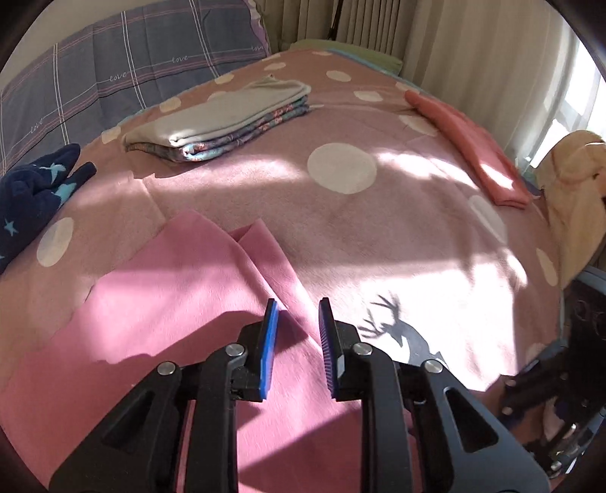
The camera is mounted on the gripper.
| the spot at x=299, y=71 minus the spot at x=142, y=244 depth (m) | 0.337 |
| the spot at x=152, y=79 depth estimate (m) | 0.533 |
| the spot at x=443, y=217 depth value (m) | 0.192 |
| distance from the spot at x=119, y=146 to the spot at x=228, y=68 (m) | 0.593 |
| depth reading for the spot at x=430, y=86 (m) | 0.724 |
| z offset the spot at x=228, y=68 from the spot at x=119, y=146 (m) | 0.319 |
